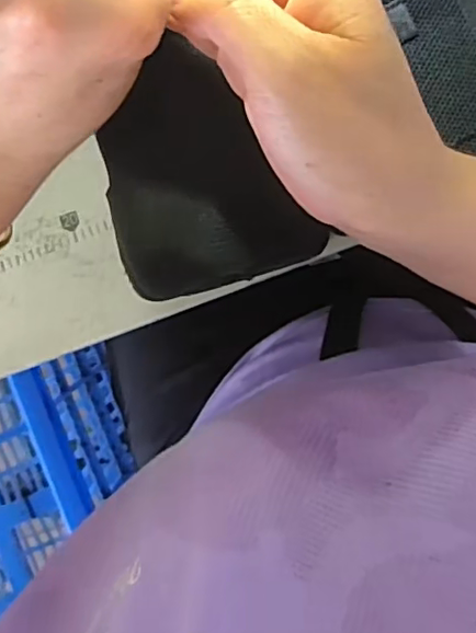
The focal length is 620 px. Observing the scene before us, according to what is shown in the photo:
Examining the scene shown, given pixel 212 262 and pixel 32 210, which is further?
pixel 32 210

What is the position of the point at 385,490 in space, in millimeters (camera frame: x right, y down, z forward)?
(51, 57, 233)

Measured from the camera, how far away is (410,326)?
442 millimetres

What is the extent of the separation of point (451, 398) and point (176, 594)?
0.12 meters

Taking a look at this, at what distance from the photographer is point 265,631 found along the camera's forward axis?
0.22 meters

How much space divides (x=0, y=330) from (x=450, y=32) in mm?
307

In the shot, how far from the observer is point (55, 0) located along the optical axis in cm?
13.9

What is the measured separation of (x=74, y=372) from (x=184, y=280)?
442mm

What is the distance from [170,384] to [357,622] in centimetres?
32.3

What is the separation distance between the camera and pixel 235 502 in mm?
241

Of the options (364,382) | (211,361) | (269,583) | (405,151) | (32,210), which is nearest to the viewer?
(405,151)

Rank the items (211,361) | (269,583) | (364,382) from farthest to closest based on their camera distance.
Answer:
(211,361), (364,382), (269,583)

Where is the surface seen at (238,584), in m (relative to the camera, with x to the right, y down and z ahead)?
(0.000, 0.082, 0.224)

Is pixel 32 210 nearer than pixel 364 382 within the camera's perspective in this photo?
No

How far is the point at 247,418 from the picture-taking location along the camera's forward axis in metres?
0.27

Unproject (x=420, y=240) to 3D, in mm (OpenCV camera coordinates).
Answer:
(58, -25, 196)

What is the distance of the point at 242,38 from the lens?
0.536 ft

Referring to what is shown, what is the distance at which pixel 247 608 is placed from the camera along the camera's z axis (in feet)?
0.72

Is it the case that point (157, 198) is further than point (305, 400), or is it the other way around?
point (157, 198)

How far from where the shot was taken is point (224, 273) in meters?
0.30

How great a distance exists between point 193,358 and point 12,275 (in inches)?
6.83

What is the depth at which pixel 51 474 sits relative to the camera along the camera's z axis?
573 mm

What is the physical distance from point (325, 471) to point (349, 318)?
0.21 metres
